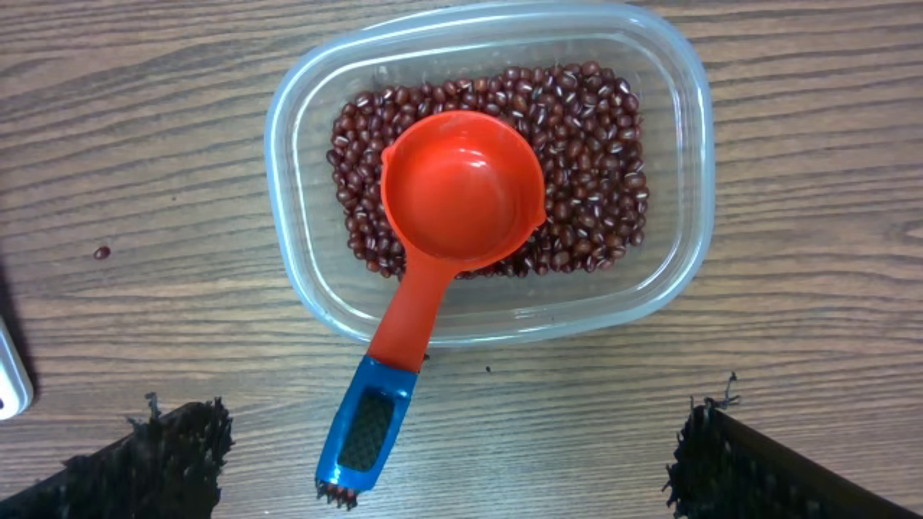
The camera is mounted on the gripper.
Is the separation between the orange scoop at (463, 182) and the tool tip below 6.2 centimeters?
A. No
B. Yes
A. No
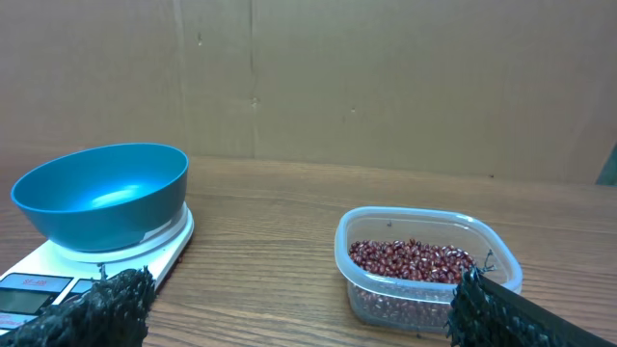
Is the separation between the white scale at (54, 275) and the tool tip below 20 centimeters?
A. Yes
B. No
B. No
